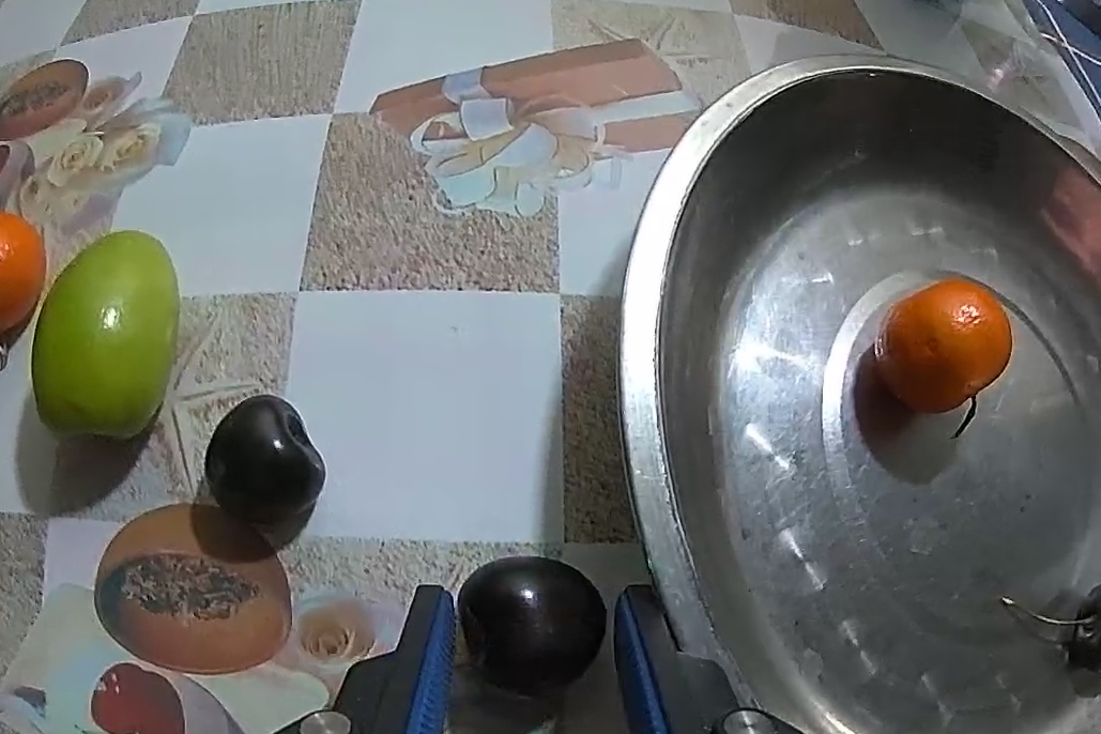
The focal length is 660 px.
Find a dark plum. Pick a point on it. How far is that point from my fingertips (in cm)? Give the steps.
Where the fingertips would meet: at (534, 618), depth ≈ 12.9 cm
Dark plum: at (530, 623), depth ≈ 11.6 cm
Ahead = object depth − fingertip depth = 11.6 − 12.9 = -1.3 cm
Right of the fingertips ≈ -0.1 cm
Down from the fingertips ≈ -0.3 cm
Distance = √(ahead² + right² + down²) = √((-1.3)² + (-0.1)² + (-0.3)²) = 1.3 cm
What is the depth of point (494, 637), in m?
0.12
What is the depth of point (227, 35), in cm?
18.0
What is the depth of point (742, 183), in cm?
14.8
